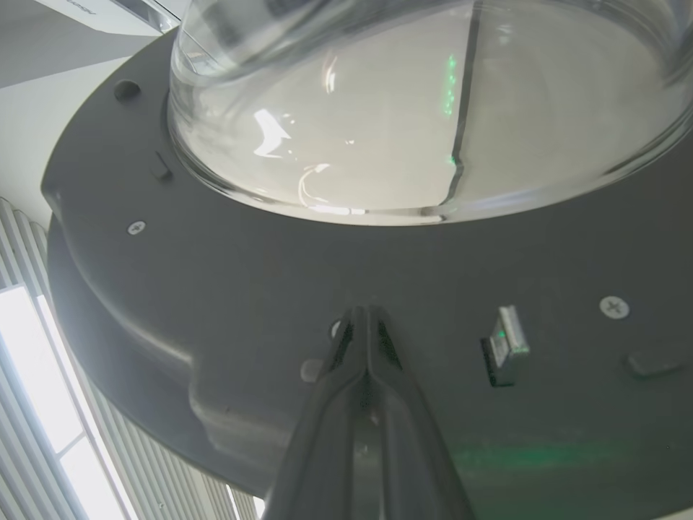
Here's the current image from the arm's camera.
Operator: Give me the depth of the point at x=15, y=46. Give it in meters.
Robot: around 1.819 m
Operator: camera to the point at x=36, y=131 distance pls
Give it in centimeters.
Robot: around 187.1 cm
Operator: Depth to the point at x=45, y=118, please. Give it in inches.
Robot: around 72.1 in
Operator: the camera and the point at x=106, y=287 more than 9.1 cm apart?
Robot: yes
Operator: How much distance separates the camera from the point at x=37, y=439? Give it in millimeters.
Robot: around 2058 mm
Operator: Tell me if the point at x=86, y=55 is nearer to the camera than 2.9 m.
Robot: yes
